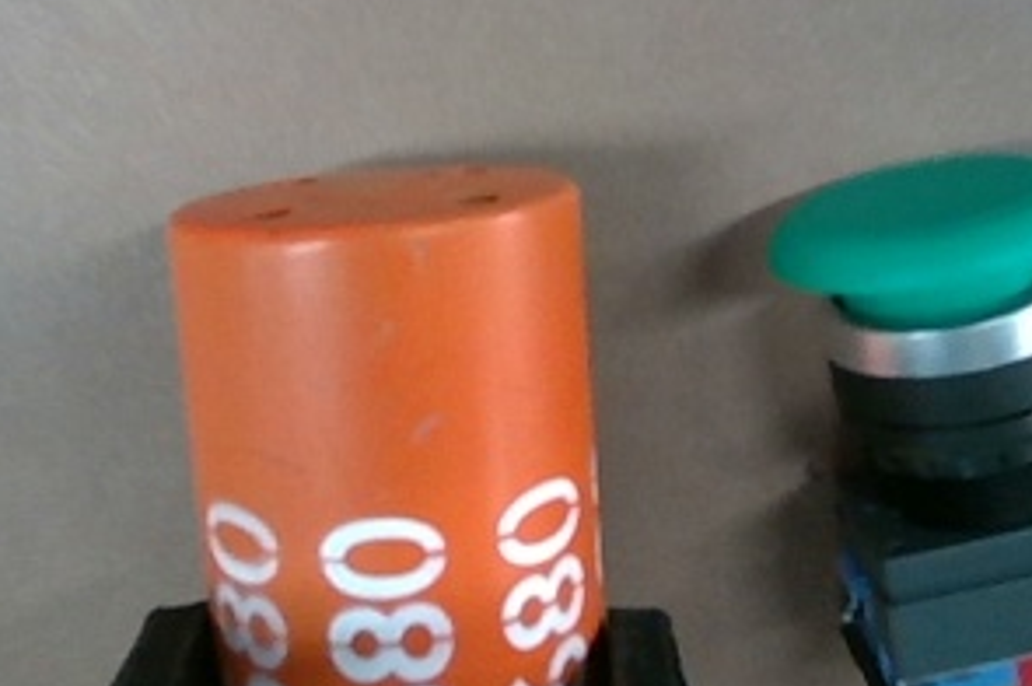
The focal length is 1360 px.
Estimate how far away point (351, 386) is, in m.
0.130
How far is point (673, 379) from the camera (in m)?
0.179
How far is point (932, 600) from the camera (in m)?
0.152
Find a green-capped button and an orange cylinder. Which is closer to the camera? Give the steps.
Green-capped button: at (932, 243), depth ≈ 14.9 cm
Orange cylinder: at (383, 327), depth ≈ 12.9 cm
Compare the depths: 12.9 < 14.9
Closer: orange cylinder
